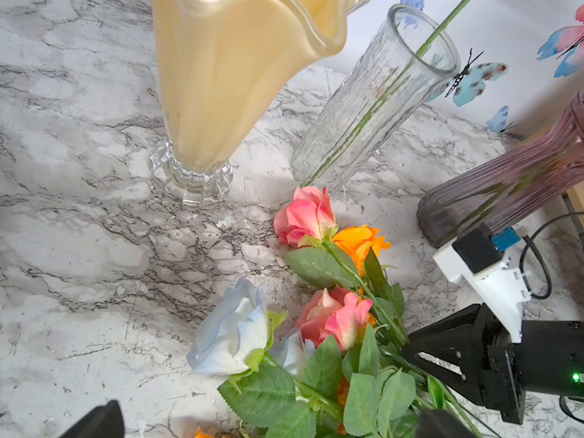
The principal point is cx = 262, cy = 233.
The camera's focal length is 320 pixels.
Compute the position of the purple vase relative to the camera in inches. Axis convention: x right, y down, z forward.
(10.8, -2.3, 14.8)
